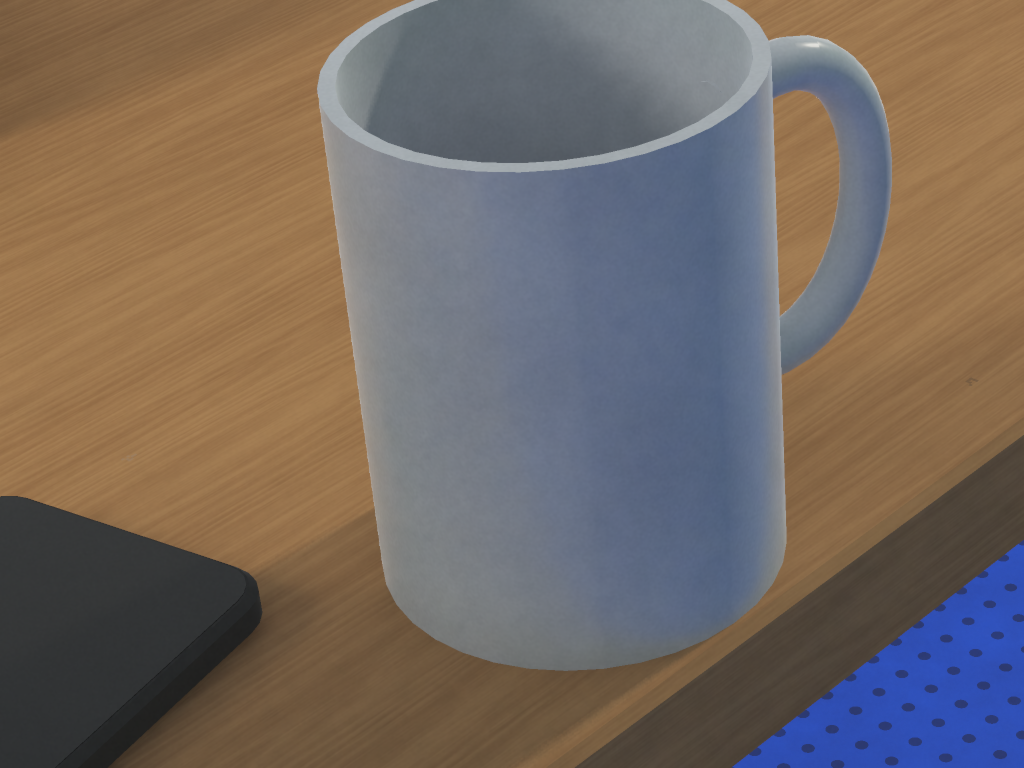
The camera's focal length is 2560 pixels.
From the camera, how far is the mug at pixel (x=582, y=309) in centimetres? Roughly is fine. 41 centimeters
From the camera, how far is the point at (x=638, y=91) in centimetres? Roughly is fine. 46 centimeters
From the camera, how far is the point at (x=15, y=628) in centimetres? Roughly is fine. 46 centimeters
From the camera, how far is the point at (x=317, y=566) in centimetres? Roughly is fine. 48 centimeters
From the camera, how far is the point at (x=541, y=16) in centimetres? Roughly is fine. 46 centimeters
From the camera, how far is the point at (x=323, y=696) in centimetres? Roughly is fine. 45 centimeters
